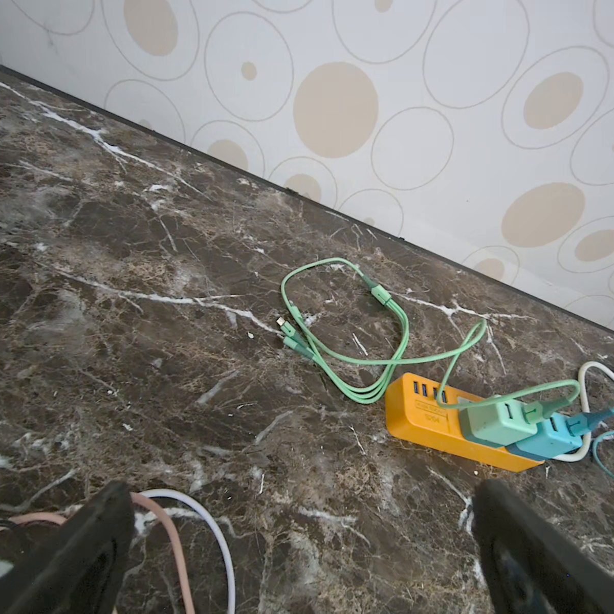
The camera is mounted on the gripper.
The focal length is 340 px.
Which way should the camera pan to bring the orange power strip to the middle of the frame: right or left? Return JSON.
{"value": "right"}

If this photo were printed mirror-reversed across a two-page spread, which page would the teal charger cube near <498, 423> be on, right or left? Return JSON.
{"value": "left"}

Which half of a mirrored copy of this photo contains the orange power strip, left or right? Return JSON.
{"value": "left"}

